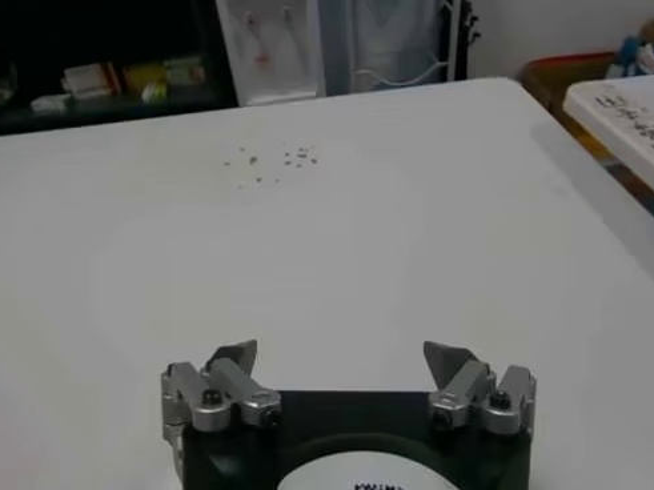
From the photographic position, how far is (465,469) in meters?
0.14

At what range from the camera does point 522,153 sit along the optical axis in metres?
0.46

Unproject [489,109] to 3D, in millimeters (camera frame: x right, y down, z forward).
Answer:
(200, -166, 538)

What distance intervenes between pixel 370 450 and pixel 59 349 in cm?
28.1

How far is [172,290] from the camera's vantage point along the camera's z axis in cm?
35.6

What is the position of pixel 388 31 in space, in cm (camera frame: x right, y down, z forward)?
(23.8, -83.3, 169.9)

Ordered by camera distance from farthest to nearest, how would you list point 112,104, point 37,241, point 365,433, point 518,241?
point 112,104 → point 37,241 → point 518,241 → point 365,433

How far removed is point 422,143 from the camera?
0.49 m

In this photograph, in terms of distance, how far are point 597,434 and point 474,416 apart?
0.418 feet

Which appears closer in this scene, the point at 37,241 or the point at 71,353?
the point at 71,353

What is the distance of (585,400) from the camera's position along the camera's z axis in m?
0.25

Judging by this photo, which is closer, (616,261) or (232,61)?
(616,261)

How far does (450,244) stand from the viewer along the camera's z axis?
362mm

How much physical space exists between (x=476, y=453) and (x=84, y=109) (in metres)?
1.87

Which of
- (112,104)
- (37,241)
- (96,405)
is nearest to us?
(96,405)

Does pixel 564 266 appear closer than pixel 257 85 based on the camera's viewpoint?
Yes

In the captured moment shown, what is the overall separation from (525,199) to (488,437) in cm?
29.5

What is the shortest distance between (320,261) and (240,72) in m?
1.23

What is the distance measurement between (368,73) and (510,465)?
1769 mm

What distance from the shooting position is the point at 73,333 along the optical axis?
0.33 meters

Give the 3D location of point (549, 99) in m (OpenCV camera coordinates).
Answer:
(0.816, -0.535, 1.604)

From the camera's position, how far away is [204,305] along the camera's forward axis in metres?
0.34

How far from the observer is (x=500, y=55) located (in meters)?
1.77
